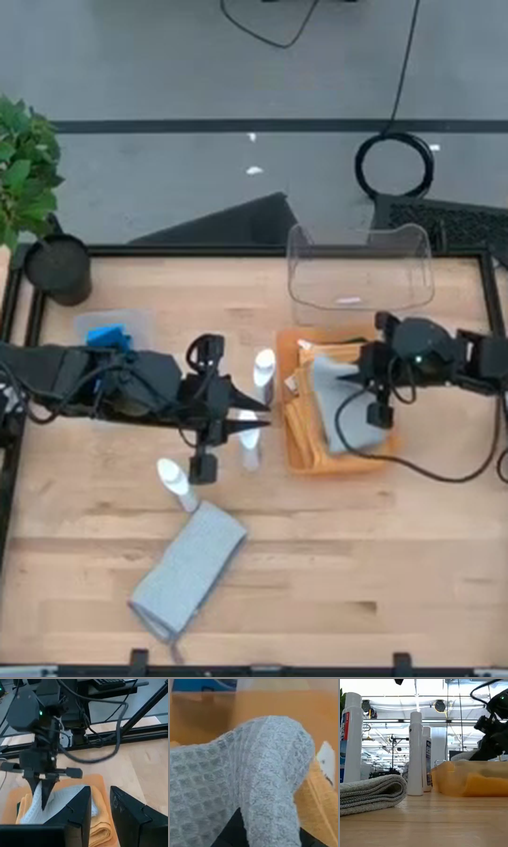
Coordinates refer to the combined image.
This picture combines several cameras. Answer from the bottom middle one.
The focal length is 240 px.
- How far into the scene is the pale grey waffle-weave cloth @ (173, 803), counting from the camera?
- 11.8 centimetres
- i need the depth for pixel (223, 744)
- 12.7 centimetres
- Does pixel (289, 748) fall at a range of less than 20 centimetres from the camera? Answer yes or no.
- yes
